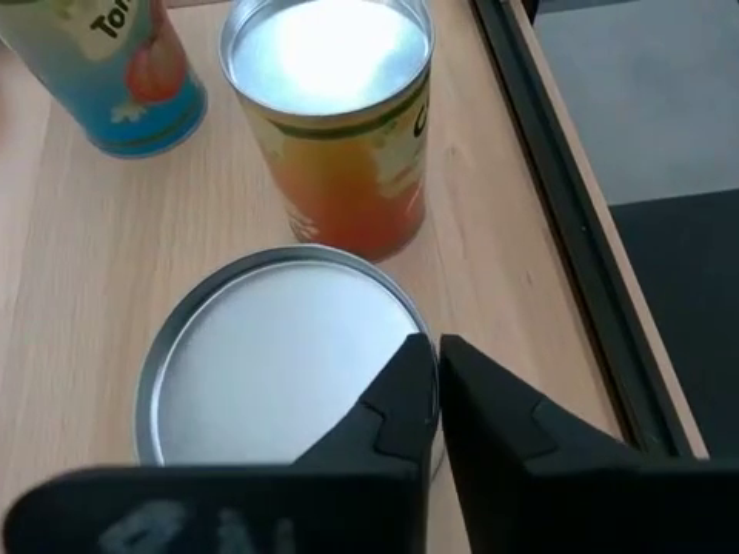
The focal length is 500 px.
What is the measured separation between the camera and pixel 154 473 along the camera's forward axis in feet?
0.11

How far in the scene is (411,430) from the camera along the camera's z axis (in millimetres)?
63

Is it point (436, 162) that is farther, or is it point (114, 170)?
point (114, 170)

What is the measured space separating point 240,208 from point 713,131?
51.43 inches

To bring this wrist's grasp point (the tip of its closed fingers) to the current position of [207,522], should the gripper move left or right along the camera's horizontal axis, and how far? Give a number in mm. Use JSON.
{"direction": "left", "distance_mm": 28}

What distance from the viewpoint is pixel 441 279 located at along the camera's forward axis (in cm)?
23.9

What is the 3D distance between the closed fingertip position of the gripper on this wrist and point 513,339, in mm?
128

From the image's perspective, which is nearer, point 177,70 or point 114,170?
point 177,70

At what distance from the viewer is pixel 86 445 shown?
0.24 metres

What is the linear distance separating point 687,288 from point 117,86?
2.972ft

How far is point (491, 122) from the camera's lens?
0.943 feet

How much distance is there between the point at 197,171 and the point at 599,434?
0.27 m

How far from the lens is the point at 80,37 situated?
20.0 cm

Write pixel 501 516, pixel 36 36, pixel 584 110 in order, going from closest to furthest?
pixel 501 516
pixel 36 36
pixel 584 110

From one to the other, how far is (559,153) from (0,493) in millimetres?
327

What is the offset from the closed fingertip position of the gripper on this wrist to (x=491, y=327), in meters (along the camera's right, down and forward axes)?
(0.040, 0.004, 0.119)

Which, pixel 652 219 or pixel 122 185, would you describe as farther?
pixel 652 219

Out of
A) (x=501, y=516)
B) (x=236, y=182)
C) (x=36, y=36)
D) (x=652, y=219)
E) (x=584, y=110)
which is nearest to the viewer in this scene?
(x=501, y=516)

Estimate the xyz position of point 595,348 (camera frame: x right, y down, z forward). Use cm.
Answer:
(10.6, 3.4, 22.9)

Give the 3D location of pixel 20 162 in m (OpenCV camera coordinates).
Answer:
(-0.217, -0.071, 0.319)

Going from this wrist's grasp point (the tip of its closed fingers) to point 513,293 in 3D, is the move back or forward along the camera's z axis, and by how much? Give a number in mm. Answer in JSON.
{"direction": "forward", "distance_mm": 128}

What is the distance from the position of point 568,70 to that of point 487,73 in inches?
45.22

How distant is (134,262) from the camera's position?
27.6cm

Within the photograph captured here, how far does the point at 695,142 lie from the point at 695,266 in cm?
47.4

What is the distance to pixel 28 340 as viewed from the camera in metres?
0.27

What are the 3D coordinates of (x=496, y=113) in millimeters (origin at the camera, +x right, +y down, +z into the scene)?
(75, -97, 291)

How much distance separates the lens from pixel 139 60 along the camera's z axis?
22.2 centimetres
